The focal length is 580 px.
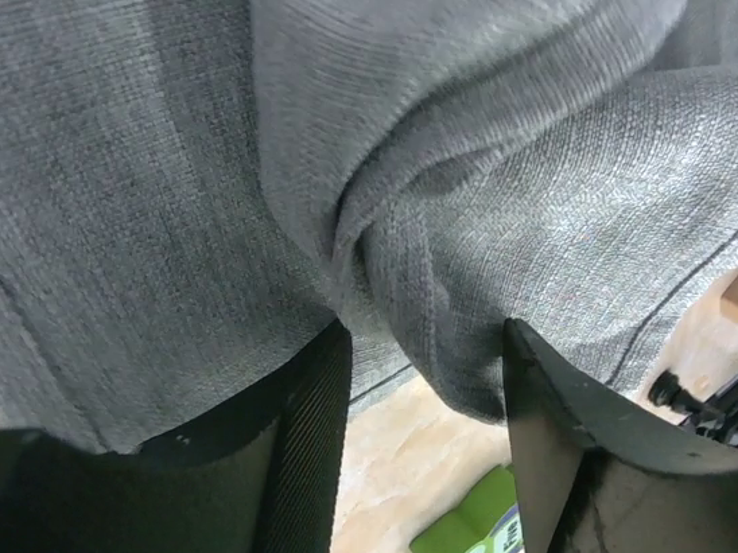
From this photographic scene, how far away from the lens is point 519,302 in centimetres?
14.0

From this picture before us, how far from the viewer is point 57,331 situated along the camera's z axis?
10.9cm

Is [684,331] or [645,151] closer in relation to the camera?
[645,151]

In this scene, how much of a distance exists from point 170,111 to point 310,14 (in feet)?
0.095

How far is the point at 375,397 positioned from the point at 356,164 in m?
0.089

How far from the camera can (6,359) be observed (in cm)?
10.7

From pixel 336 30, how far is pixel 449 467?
0.184 m

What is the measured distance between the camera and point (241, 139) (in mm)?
111

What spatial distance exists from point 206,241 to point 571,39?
3.15 inches

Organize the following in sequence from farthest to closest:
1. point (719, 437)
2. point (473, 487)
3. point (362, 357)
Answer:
point (719, 437) → point (473, 487) → point (362, 357)

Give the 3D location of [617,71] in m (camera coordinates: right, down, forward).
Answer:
(0.048, -0.040, 0.107)

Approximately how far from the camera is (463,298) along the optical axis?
0.134 meters

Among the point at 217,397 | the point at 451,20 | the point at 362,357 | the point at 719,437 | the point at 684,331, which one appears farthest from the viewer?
the point at 719,437

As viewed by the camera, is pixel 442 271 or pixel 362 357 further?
pixel 362 357

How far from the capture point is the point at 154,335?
4.79 inches

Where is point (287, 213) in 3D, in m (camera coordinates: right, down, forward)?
(-0.016, -0.012, 0.116)

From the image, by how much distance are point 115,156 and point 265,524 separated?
6.4 cm

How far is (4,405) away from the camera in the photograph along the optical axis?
111 millimetres

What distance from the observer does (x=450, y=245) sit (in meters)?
0.127

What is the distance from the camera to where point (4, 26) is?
0.272 ft

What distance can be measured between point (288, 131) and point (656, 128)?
0.244 ft

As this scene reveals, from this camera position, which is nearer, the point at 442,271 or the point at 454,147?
the point at 454,147

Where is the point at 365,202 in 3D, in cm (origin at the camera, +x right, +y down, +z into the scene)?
(0.0, -1.4, 10.9)
